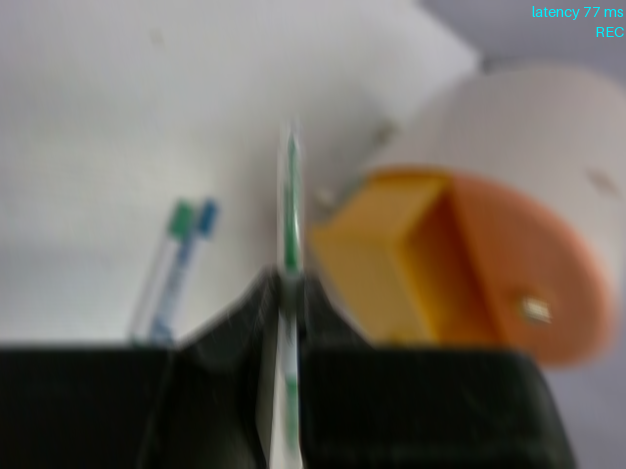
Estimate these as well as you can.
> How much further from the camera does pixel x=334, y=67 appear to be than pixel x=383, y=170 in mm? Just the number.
145
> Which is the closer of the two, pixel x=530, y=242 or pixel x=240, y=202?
pixel x=530, y=242
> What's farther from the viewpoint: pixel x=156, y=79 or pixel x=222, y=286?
pixel x=222, y=286
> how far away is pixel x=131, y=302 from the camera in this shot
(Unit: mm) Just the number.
312
